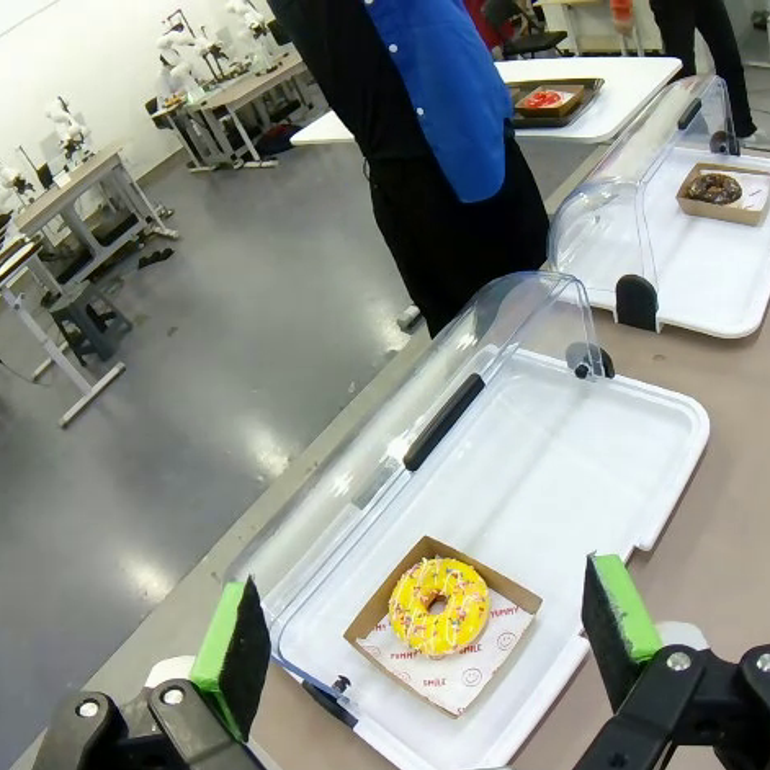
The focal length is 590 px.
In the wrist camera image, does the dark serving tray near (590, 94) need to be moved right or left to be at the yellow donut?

left

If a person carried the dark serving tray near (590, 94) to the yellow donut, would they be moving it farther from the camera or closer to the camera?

closer

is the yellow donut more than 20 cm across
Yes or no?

No.

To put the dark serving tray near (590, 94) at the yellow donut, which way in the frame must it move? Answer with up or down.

down

